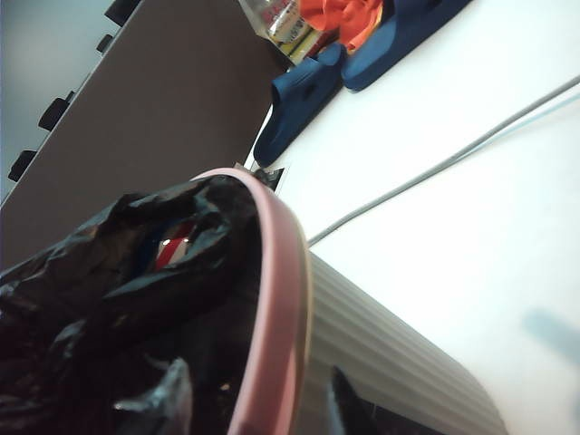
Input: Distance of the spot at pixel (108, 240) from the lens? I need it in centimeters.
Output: About 23.7 centimeters.
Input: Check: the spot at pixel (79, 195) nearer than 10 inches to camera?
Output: No.
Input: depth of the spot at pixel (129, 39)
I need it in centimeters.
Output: About 74.2 centimeters.
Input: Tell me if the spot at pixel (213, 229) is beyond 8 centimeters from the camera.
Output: Yes.
